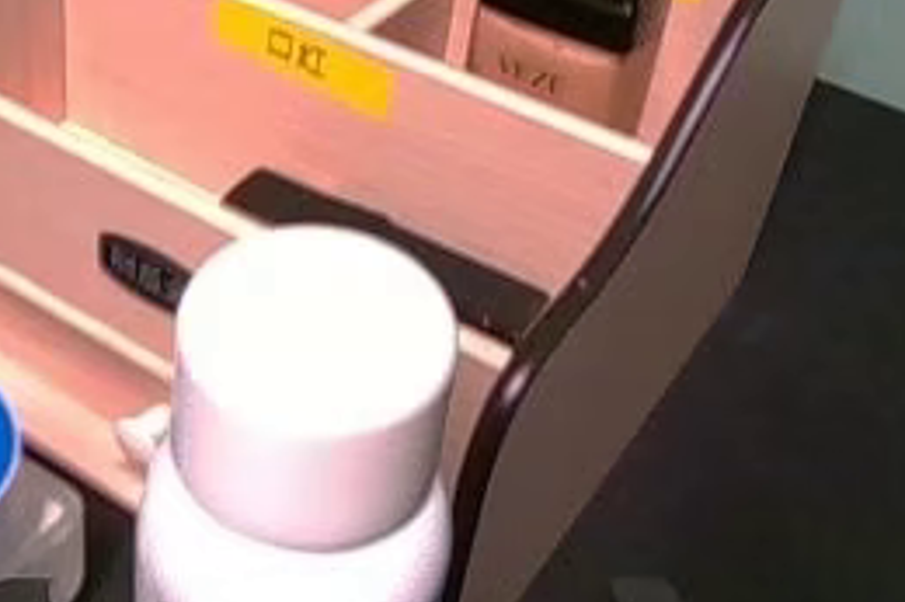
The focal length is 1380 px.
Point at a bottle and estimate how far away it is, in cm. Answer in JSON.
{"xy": [294, 530], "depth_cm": 16.8}
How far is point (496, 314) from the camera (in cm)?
29.2
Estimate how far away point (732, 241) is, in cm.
36.0
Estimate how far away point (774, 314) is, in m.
0.400
